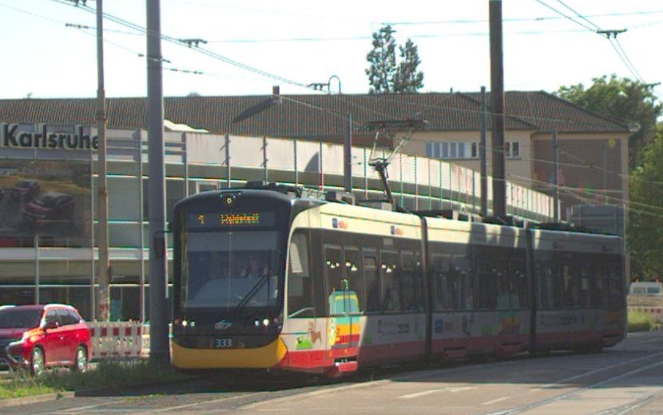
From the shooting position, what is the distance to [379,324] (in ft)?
166

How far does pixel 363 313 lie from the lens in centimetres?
4901

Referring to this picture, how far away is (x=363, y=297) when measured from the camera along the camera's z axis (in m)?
49.2

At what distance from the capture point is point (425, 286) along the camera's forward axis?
55.3 metres

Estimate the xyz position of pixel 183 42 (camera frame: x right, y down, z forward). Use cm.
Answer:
(-287, -317, 5307)

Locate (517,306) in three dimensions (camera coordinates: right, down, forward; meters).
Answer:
(4.37, 2.33, 64.64)

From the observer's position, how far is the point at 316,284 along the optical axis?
47.0m

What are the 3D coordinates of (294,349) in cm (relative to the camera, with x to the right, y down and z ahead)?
(-63, 239, 4626)

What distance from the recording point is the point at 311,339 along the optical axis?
152ft

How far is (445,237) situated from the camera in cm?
5867

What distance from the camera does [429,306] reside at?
2190 inches

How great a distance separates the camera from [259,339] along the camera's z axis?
4632 centimetres
